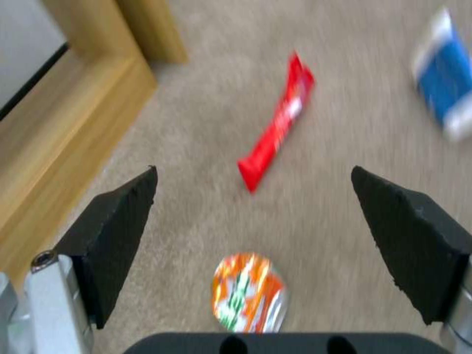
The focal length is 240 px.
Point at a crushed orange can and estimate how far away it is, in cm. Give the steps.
Pixel: (250, 299)
Edge pixels: (212, 293), (287, 293)
Apparent span = 287 - 212 = 75 px
Actual span: about 10.1 cm
Distance from the camera = focal length * actual span / apparent span = 240 * 10.1 / 75 = 32.3 cm
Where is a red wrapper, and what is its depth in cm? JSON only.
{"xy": [253, 166], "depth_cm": 42.2}
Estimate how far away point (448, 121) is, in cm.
35.7
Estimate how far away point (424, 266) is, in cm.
7.9
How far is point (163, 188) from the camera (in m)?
0.520
